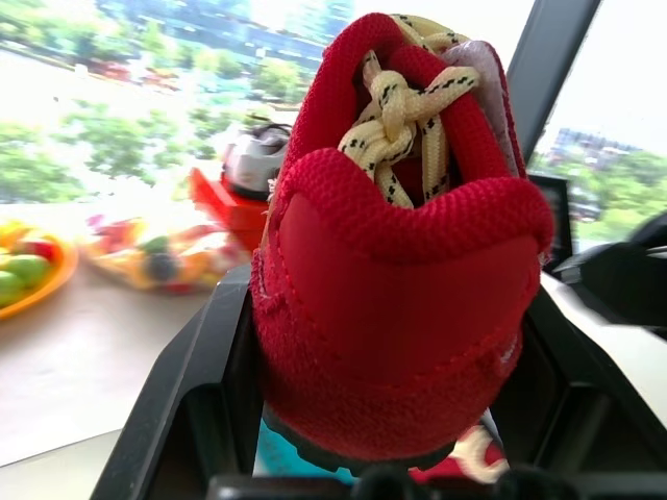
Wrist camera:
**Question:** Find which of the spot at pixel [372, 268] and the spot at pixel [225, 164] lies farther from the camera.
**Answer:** The spot at pixel [225, 164], it's more distant.

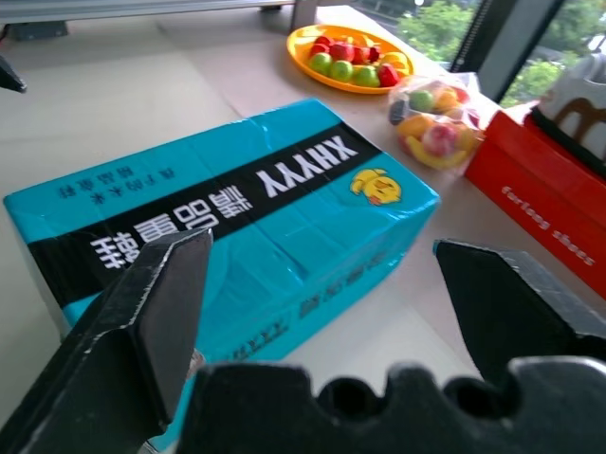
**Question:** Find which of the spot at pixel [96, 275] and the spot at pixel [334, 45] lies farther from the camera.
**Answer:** The spot at pixel [334, 45], it's more distant.

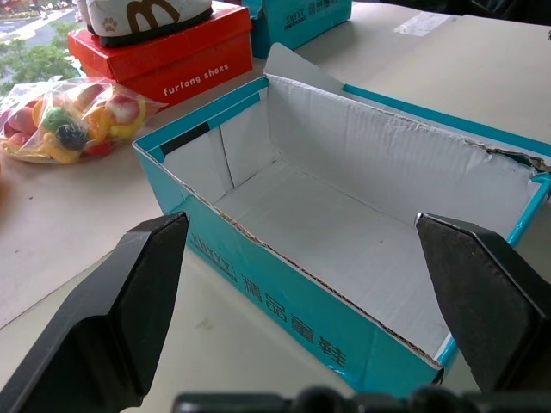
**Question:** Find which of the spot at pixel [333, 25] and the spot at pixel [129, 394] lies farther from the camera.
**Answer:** The spot at pixel [333, 25], it's more distant.

